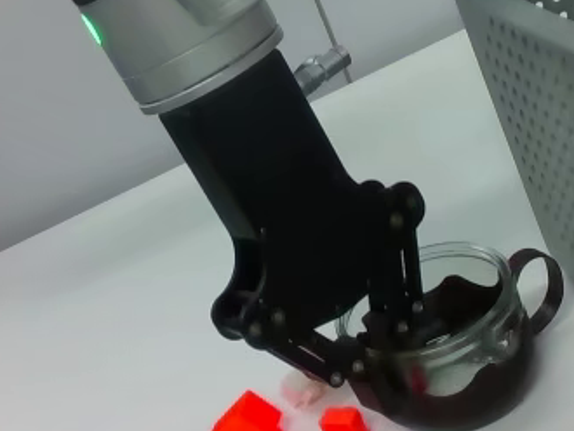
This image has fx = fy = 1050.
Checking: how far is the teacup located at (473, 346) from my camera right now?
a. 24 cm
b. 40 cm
b. 40 cm
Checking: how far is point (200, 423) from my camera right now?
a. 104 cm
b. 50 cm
b. 50 cm
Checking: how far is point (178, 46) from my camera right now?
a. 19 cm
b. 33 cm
b. 33 cm
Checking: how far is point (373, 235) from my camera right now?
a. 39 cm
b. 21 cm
a. 39 cm
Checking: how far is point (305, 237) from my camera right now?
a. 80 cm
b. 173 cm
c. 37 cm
c. 37 cm
